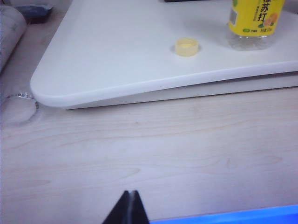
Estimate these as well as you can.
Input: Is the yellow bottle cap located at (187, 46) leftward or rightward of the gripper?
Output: right
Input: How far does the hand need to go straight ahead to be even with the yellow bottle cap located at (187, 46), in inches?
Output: 9.6 inches
